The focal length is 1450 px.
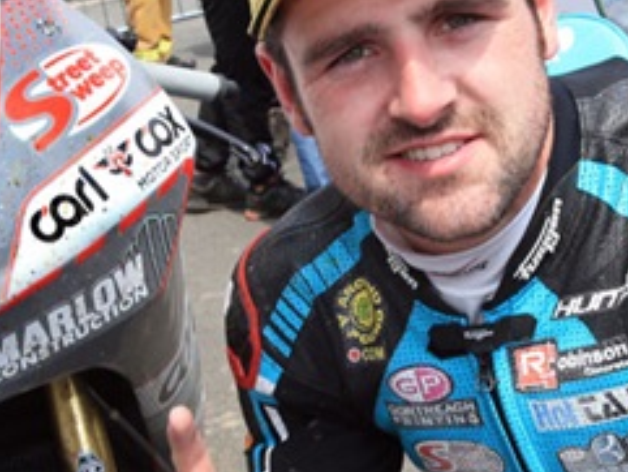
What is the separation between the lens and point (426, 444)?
6.18ft

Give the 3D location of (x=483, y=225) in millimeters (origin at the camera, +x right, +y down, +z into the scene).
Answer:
(188, -11, 1623)

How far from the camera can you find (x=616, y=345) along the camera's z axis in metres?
1.69

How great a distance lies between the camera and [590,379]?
67.2 inches

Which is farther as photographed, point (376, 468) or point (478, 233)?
point (376, 468)

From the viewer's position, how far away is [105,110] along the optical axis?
214 centimetres

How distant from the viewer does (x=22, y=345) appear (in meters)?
1.95

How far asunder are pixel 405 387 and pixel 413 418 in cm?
5

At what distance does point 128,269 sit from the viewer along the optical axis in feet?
6.76

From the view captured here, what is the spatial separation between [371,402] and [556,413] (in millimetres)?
269

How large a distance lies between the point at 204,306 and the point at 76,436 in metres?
3.30

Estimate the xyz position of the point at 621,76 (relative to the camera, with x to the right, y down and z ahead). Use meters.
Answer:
(0.39, -0.20, 1.86)

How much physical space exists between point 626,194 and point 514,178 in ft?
0.50

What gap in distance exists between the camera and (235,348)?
1.97 m

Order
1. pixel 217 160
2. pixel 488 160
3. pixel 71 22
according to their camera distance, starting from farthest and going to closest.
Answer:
pixel 217 160, pixel 71 22, pixel 488 160

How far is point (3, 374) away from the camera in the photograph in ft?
6.40

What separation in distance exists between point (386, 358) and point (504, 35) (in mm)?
441

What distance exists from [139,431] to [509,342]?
84 centimetres

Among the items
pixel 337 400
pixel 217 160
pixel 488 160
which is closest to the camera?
pixel 488 160

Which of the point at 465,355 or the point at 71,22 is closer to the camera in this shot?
the point at 465,355

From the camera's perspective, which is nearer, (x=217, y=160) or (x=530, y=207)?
(x=530, y=207)

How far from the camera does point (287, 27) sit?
1.72 metres

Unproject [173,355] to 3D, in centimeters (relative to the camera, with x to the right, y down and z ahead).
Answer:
(-23, 19, 234)
